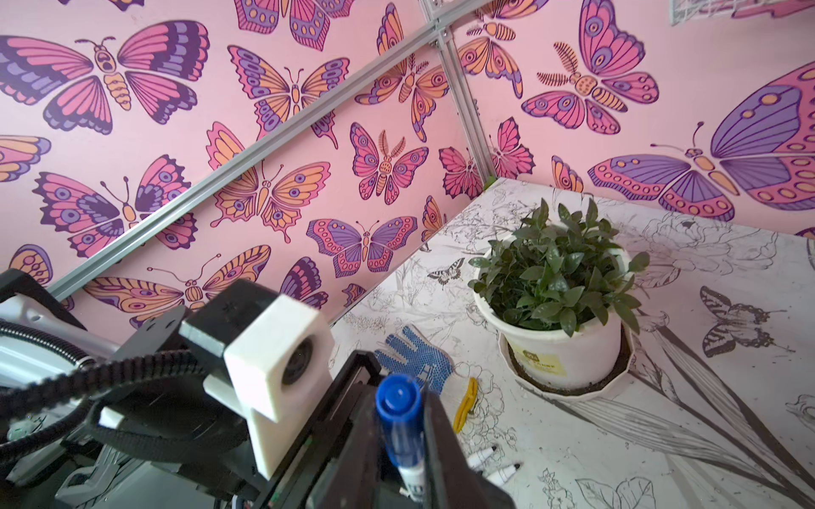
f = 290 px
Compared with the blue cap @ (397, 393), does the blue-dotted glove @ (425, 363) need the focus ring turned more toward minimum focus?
No
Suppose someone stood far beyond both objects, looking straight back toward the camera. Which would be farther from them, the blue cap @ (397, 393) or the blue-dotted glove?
The blue cap
